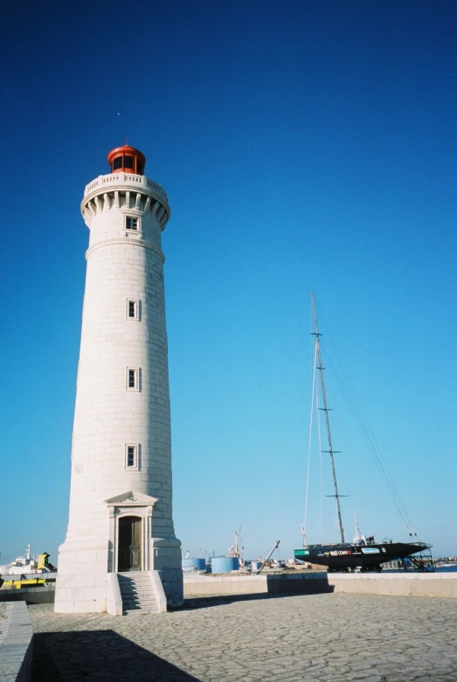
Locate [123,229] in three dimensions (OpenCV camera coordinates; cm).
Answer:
(-562, -599, 2780)

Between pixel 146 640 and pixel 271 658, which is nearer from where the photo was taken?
pixel 271 658

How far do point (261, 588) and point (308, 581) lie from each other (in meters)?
3.15

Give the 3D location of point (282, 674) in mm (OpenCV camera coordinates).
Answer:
(861, 5303, 8242)

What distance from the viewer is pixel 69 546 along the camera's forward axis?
22.8 metres

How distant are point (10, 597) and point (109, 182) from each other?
21.2 m

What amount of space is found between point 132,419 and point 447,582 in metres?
14.4

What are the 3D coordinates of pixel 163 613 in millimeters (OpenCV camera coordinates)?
(-2430, 10247, 19500)

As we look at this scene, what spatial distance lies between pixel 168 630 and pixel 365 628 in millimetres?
5583

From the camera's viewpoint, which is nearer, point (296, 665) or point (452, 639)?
point (296, 665)

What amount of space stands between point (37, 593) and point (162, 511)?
8028 millimetres

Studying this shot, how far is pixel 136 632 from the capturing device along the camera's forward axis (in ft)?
47.8

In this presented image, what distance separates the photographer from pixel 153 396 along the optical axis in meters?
25.1

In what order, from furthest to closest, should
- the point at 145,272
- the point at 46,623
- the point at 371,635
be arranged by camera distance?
the point at 145,272
the point at 46,623
the point at 371,635

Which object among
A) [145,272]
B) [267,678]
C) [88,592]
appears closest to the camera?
[267,678]

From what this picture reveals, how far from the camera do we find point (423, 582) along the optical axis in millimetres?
19406

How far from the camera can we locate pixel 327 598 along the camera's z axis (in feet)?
69.8

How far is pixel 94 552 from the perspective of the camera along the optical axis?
21.8m

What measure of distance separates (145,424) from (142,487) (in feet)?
9.32

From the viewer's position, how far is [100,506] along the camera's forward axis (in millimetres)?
22578

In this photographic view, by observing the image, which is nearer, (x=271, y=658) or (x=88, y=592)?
(x=271, y=658)

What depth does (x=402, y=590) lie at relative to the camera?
66.4 feet

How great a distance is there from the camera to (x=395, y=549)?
108 ft
